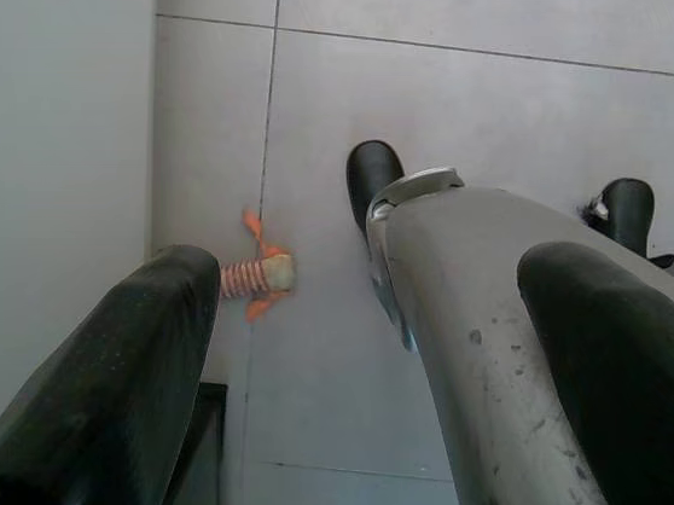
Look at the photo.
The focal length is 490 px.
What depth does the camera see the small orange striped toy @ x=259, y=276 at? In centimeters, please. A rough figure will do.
63 centimeters
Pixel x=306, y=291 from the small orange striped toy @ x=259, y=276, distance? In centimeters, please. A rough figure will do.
6 centimeters
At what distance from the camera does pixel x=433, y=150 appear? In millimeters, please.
600 millimeters
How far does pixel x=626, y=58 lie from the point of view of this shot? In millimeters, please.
566 millimeters
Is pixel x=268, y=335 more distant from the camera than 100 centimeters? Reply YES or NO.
NO
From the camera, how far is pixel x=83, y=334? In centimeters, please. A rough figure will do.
7 centimeters
